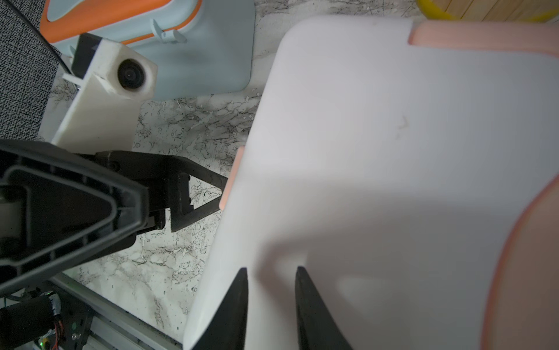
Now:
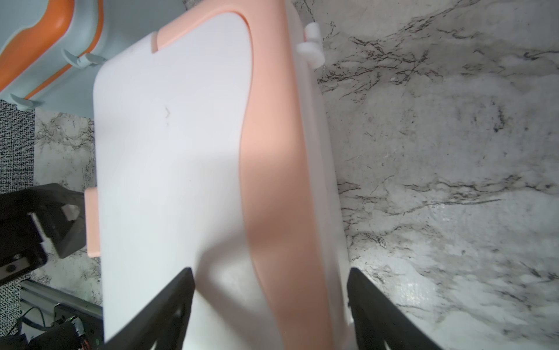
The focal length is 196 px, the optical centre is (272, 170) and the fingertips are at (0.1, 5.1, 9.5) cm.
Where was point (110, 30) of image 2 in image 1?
[203, 14]
